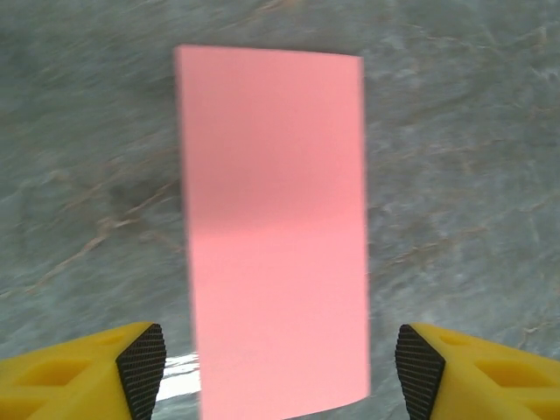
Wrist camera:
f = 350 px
**Question:** The surface at (136,80) is how far from the camera?
**Answer:** 15.7 centimetres

**Question:** What depth would a depth sensor at the camera report for the surface at (339,228)?
**Answer:** 19.5 centimetres

**Question:** The surface at (332,13) closer than 8.3 centimetres to the lens? Yes or no?
**Answer:** no

